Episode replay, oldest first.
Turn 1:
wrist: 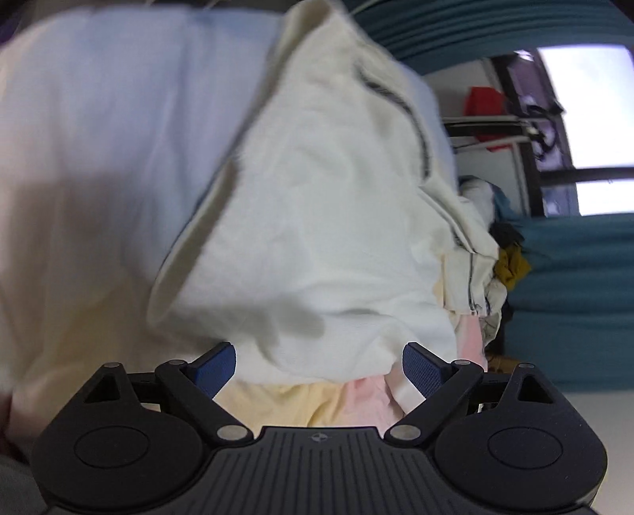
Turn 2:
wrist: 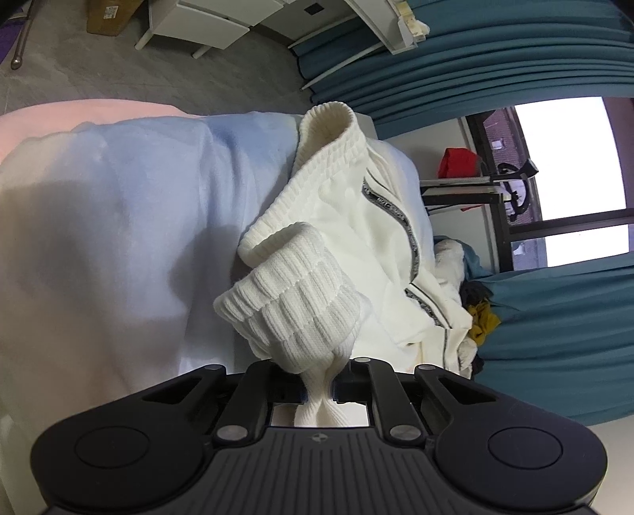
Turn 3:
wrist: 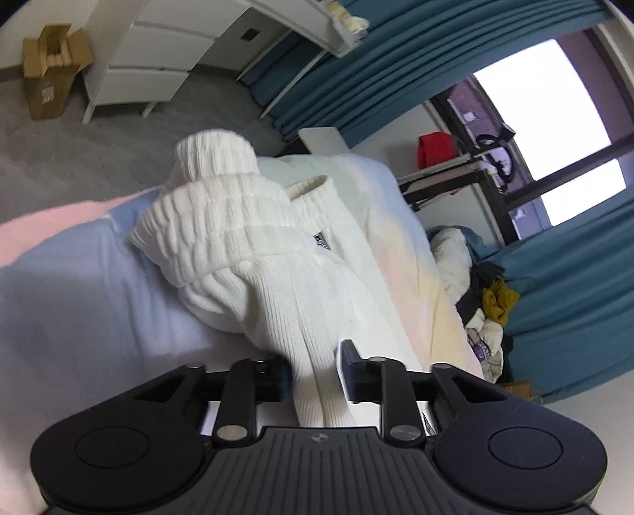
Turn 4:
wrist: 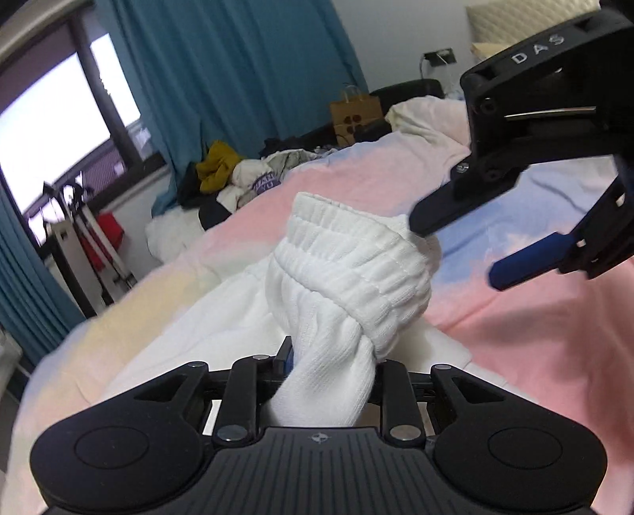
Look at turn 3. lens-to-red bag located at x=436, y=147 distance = 138.7 centimetres
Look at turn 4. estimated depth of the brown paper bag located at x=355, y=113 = 144.7 centimetres
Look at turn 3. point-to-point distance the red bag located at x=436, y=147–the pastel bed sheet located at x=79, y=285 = 161.9 centimetres
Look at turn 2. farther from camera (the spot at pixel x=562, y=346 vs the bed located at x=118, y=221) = The spot at pixel x=562, y=346
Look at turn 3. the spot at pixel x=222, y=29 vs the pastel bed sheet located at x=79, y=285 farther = The spot at pixel x=222, y=29
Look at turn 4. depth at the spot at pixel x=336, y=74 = 163.7 centimetres
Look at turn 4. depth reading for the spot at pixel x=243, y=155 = 159.2 centimetres
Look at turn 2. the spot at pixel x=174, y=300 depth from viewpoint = 15.3 centimetres
